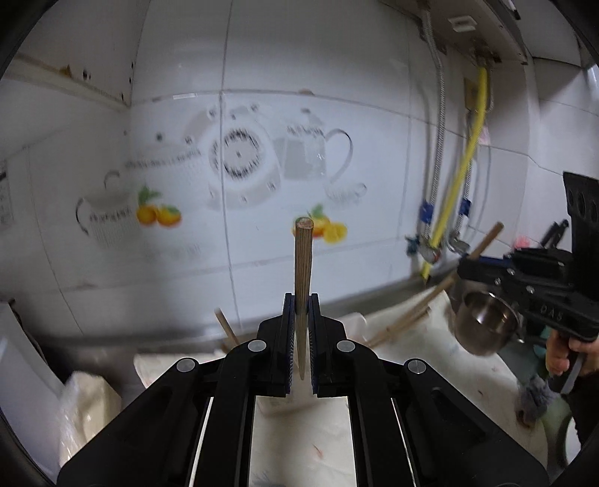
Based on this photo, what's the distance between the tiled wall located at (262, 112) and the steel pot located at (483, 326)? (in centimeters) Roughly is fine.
57

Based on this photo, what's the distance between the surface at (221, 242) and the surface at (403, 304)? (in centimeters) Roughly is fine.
43

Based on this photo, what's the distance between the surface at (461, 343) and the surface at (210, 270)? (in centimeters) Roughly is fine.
57

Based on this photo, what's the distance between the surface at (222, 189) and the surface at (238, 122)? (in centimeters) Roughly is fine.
9

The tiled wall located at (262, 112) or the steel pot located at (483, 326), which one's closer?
tiled wall

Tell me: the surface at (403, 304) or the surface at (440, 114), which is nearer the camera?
surface at (440, 114)

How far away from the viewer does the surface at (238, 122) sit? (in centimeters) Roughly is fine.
26

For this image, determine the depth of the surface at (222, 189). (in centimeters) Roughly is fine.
29

